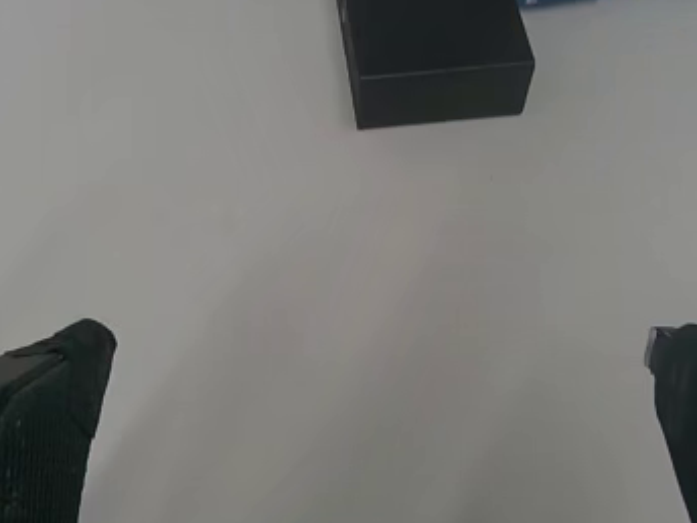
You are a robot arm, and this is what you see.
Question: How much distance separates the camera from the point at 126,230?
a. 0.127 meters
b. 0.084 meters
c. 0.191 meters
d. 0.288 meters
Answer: c.

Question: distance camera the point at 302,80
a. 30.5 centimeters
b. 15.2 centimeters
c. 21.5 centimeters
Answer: c.

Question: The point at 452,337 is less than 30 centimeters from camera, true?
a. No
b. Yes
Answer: b.

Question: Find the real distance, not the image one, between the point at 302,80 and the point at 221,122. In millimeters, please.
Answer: 25 millimeters

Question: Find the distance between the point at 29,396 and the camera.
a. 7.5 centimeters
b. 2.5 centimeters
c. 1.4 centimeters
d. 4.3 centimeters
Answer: a.

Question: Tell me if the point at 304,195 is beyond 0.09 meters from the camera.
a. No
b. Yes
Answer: b.

